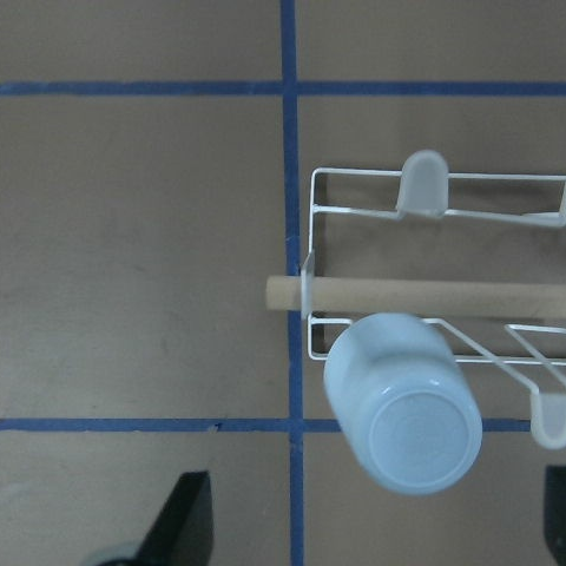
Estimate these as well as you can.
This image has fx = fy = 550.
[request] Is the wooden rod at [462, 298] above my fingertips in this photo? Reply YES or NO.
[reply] YES.
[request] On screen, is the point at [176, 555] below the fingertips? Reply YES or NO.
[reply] YES.
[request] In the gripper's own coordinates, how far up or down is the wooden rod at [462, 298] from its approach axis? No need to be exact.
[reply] 4 centimetres up.
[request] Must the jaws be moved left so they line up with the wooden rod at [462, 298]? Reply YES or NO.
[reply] NO.
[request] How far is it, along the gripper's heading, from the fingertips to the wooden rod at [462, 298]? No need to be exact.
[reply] 6 centimetres.
